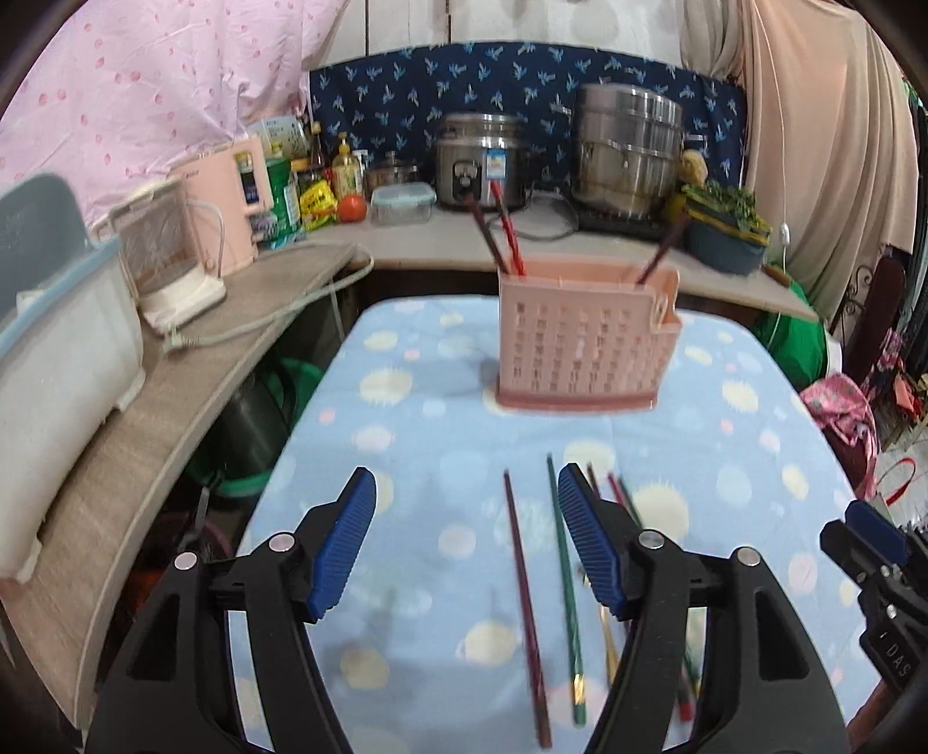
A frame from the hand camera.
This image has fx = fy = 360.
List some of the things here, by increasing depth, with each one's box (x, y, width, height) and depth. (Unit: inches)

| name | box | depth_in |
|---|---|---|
| chopstick | [578, 564, 50, 122] | 7.0 |
| pink plastic basket | [497, 255, 185, 156] | 12.2 |
| silver steamer pot | [552, 84, 131, 135] | 23.2 |
| blue vegetable basin | [685, 204, 82, 72] | 23.5 |
| silver steamer pot | [436, 113, 94, 96] | 28.5 |
| clear plastic food container | [371, 183, 65, 42] | 29.1 |
| red tomato | [337, 194, 30, 29] | 31.1 |
| white plastic container | [246, 115, 61, 45] | 32.1 |
| yellow snack packet | [299, 179, 39, 52] | 32.3 |
| dish soap bottle | [332, 132, 30, 69] | 33.9 |

